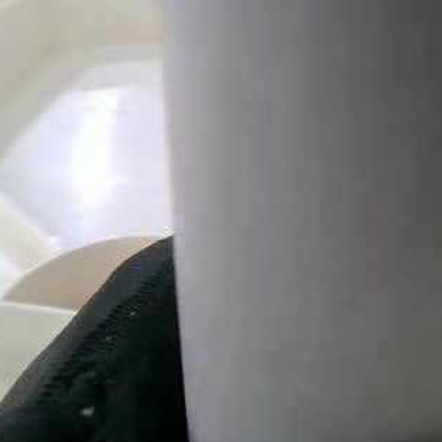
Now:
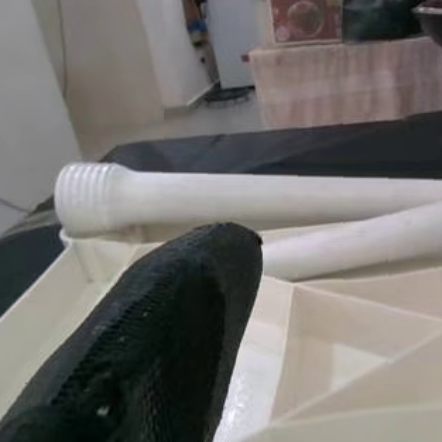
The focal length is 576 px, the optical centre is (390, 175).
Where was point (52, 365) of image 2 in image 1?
on the gripper
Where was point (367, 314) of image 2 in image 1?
out of view
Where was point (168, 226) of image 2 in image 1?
out of view
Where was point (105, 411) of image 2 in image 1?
on the gripper
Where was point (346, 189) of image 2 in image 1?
out of view
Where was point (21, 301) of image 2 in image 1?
out of view
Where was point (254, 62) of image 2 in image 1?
out of view
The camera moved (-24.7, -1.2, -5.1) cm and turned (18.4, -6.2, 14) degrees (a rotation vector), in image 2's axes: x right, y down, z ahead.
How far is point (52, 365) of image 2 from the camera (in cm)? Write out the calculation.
Match in image 1: it moves with the camera, so can't triangulate
Estimated depth ≈ 6.2 cm
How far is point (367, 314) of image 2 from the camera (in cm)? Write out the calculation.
Match in image 1: out of view, so can't triangulate
Estimated depth ≈ 29.9 cm
